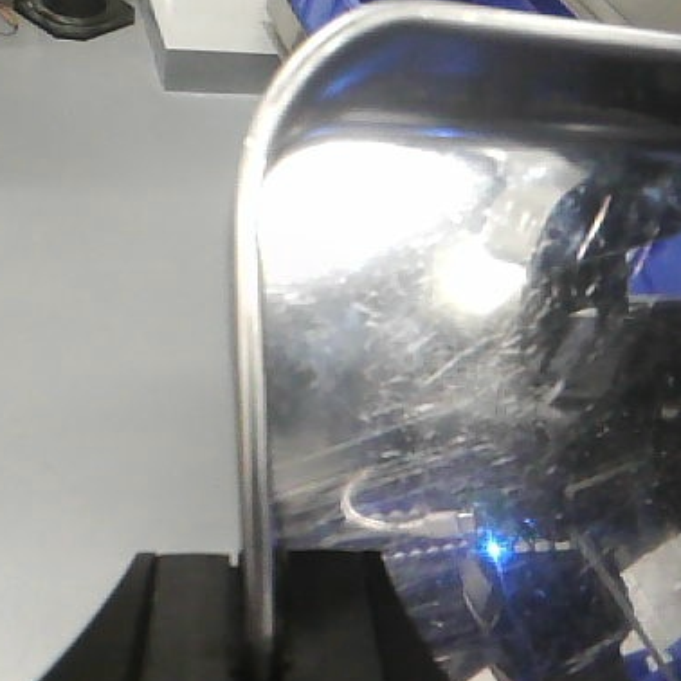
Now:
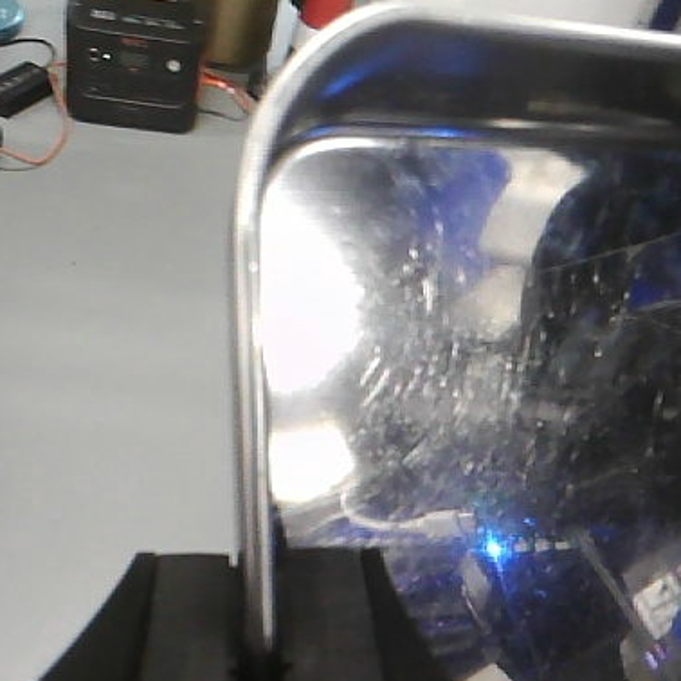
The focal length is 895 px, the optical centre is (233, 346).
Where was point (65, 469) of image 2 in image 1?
[65, 469]
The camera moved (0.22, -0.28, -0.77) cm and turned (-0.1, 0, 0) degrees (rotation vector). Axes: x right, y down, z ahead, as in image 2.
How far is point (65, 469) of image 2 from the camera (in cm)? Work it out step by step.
Match in image 1: (65, 469)
Lens distortion: small
Corrected for the turn = (65, 469) rotated by (0.1, 0, 0) degrees = (65, 467)
Parallax in y = 467 - 469 = -2 px, too small to triangulate
Depth: about 144.6 cm
